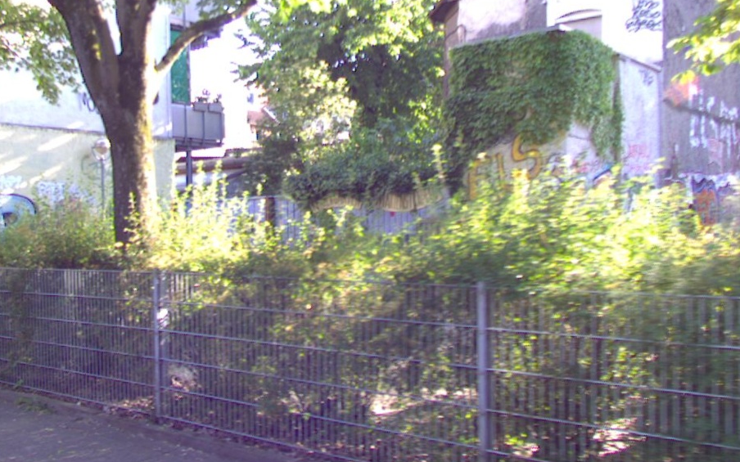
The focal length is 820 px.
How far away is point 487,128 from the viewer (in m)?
15.9

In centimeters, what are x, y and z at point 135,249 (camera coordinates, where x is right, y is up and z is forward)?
(-179, -14, 604)

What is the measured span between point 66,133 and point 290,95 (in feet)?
24.1

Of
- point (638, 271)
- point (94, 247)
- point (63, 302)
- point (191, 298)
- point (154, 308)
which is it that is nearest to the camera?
point (638, 271)

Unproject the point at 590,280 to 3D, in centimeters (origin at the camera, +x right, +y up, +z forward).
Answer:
(100, -22, 393)

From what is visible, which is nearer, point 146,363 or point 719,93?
point 146,363

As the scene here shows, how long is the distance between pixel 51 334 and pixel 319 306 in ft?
9.69

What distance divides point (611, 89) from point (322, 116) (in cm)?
925

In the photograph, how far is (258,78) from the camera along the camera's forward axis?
2883cm

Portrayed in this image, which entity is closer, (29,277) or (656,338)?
(656,338)

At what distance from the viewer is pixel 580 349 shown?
14.5 ft

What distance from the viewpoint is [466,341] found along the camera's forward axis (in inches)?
172

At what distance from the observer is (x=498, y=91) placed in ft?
52.1

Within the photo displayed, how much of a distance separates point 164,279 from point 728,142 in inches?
845

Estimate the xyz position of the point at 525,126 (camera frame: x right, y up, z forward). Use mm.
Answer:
(2768, 1856, 15477)

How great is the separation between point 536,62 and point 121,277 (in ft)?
35.2

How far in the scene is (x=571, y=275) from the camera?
427cm

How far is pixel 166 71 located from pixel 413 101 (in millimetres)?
20594

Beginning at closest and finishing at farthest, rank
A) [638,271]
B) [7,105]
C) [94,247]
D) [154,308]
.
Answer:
1. [638,271]
2. [154,308]
3. [94,247]
4. [7,105]

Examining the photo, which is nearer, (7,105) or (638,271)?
(638,271)

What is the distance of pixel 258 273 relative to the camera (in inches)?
208

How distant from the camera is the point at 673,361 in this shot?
13.3ft

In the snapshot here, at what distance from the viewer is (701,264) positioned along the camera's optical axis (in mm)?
4066
